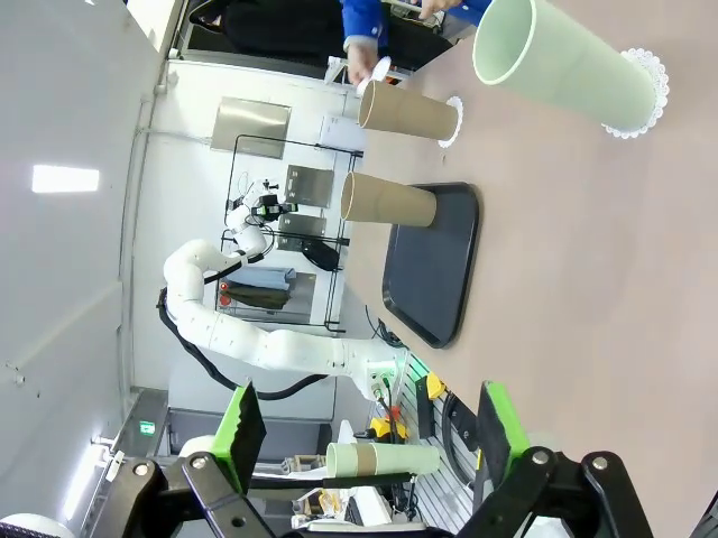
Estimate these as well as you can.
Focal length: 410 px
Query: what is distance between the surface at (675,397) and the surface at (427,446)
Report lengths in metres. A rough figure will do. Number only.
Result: 0.72
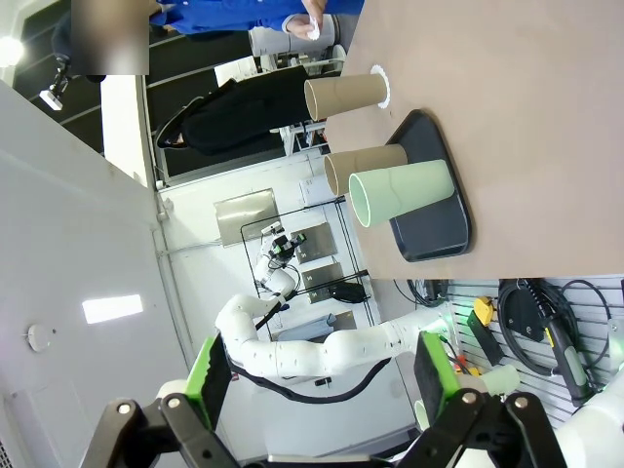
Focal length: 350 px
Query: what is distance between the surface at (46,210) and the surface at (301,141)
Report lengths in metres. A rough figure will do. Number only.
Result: 2.93
